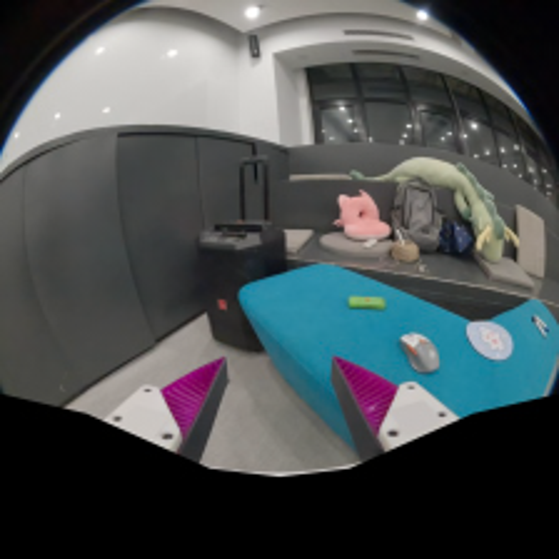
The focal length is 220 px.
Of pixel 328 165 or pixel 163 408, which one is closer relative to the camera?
pixel 163 408

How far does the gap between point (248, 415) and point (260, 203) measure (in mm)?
1536

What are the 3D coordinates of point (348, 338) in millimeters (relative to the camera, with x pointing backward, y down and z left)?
(-494, 142, -164)

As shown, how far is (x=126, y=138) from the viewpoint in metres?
0.624

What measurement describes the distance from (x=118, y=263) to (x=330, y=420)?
103.6 cm

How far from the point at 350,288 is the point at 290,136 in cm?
206.2

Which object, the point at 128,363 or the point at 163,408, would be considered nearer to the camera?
the point at 163,408

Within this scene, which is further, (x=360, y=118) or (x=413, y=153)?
(x=360, y=118)

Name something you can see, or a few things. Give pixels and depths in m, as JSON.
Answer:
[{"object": "small green block", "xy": [365, 300], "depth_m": 0.610}, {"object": "teal mat", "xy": [325, 318], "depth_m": 0.580}, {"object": "dark suitcase", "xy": [238, 270], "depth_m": 0.838}, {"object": "small grey mouse", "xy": [418, 350], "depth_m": 0.371}]

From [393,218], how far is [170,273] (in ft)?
4.281

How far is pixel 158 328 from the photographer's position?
1.058m

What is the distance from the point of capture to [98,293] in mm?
711

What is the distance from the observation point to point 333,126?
2.300 m

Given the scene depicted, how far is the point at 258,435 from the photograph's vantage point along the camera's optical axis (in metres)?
0.637

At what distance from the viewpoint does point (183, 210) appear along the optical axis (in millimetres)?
1075

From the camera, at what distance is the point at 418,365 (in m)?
0.357

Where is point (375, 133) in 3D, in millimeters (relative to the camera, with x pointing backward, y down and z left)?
(-2119, -1850, -1219)

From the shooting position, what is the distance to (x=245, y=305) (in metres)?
0.720
